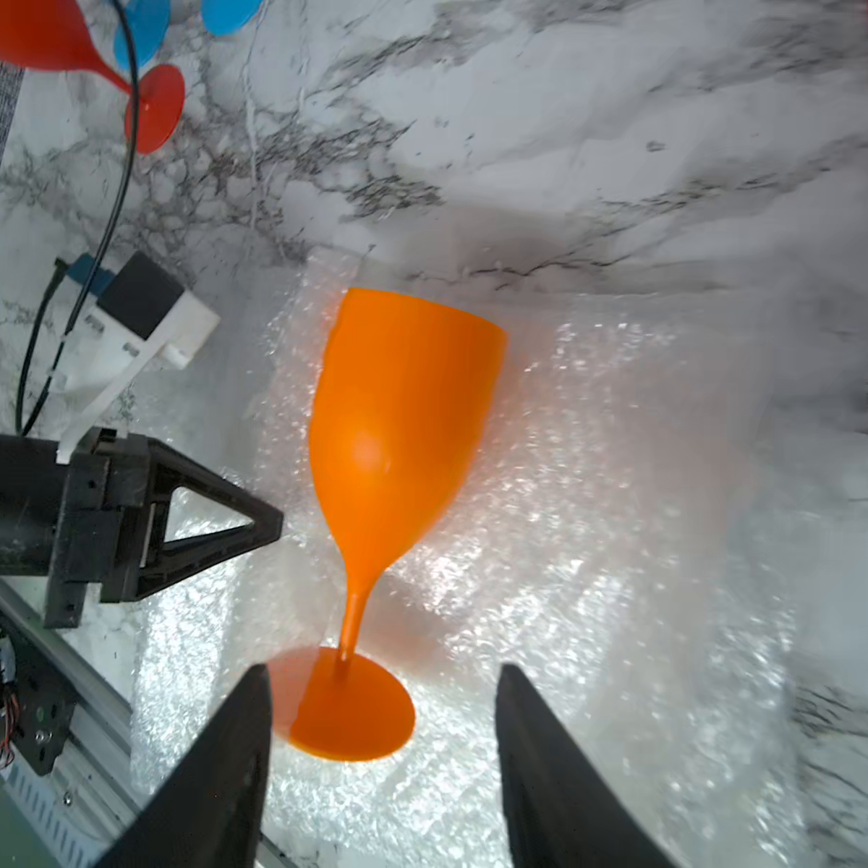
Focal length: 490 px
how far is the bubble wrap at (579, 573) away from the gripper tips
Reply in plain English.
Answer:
The Euclidean distance from the gripper fingertips to the bubble wrap at (579, 573) is 17.1 centimetres.
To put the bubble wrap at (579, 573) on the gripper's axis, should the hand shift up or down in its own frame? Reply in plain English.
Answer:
To aim directly at the bubble wrap at (579, 573), the end effector must shift, in its own frame, down.
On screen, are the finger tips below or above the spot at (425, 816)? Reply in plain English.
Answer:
The finger tips appear above the spot at (425, 816) in the picture.
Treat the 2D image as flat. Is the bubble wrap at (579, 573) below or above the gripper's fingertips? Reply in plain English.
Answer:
In the 2D image, the bubble wrap at (579, 573) is above the gripper's fingertips.
